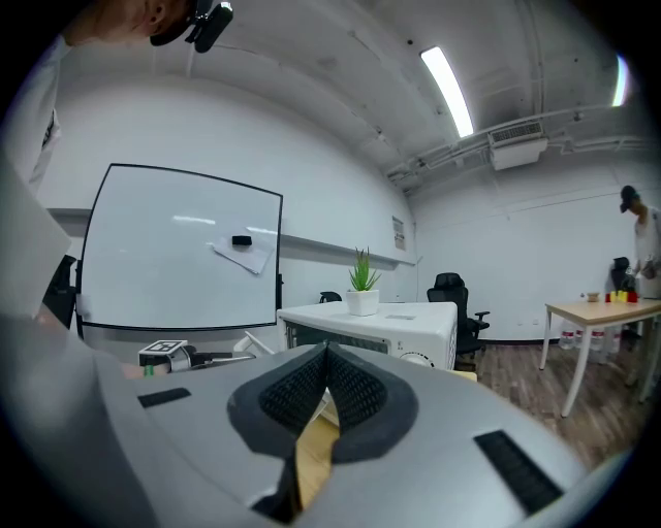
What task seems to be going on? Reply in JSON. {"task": "operating a gripper near a white countertop appliance", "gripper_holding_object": "unclear"}
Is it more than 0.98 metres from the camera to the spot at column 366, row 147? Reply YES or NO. YES
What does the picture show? A fisheye view from a gripper in a white-walled room, facing a white appliance topped with a potted plant, with a whiteboard behind and people at both sides.
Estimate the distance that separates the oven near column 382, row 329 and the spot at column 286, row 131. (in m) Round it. 1.9 metres
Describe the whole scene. A gripper with black textured fingers points toward a white appliance with a potted green plant on top. Behind it are a whiteboard, a black office chair and white walls. One person is close by at the upper left, and another in a black cap stands by a wooden-topped table on the right.
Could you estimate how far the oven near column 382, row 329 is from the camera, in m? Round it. 0.2 metres
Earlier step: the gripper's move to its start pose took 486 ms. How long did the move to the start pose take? 486 ms
